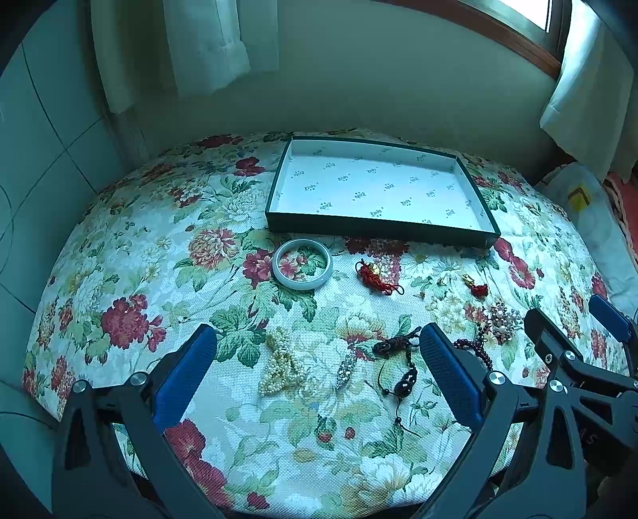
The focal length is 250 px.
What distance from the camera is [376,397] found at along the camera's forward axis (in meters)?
0.202

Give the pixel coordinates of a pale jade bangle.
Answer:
(301, 263)

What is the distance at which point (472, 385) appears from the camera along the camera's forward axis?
66 mm

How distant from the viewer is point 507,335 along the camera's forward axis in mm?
224

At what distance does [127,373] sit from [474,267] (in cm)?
46.3

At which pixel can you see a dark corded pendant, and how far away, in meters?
[403, 379], 0.205 meters

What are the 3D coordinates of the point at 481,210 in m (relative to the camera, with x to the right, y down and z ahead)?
(0.268, -0.077, 0.336)

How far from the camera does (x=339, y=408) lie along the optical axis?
0.645 feet

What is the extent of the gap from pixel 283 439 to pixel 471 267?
0.310m

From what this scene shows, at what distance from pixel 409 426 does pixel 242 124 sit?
666 mm

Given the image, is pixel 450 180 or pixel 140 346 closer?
pixel 140 346

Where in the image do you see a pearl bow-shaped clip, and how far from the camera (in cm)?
(278, 361), 21.5 cm

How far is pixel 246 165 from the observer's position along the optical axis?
44.3 cm

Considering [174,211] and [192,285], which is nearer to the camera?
[192,285]

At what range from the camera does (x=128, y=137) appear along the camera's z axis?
0.520 meters

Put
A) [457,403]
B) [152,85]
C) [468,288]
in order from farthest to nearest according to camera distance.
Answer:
1. [152,85]
2. [468,288]
3. [457,403]

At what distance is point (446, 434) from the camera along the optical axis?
17.3cm

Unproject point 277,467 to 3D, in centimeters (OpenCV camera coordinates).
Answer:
(-3.7, 18.9, 15.9)

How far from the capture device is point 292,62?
1.380 feet

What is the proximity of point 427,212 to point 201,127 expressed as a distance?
22.49 inches
